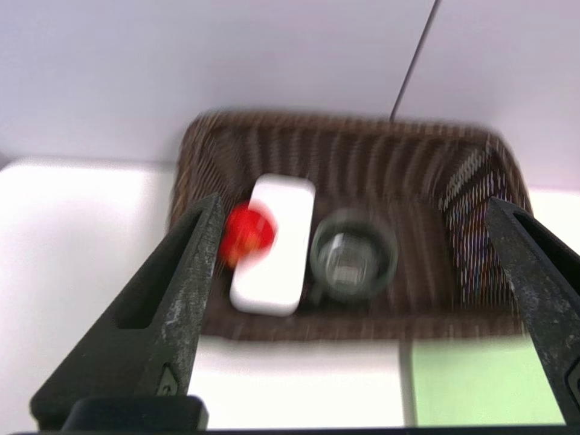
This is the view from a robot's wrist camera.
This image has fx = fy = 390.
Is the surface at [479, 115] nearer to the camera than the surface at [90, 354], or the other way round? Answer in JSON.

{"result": "surface at [90, 354]"}

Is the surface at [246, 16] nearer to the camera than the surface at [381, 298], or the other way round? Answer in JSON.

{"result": "surface at [246, 16]"}

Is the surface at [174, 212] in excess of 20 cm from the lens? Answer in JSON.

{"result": true}

